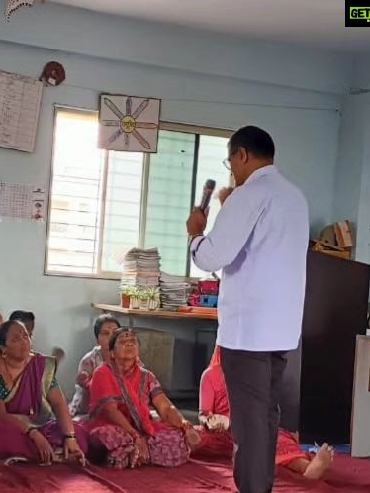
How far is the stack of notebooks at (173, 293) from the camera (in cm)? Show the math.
Endpoints: (172, 274), (172, 309)
Actual span ≈ 26.7 cm
Apparent span = 309 - 274 = 35 px
Focal length ≈ 850 px
Depth = focal length · actual span / apparent span = 850 · 26.7 / 35 = 648.4 cm
